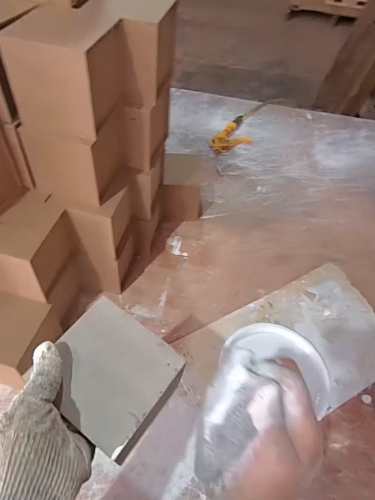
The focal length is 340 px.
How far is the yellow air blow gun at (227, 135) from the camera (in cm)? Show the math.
Edges: (214, 152), (250, 138)
True size: about 11.3 cm
Size in pixels = sqrt((250 - 214)^2 + (152 - 138)^2) = 39 px
Depth = focal length * true size / size in pixels = 340 * 11.3 / 39 = 98.5 cm
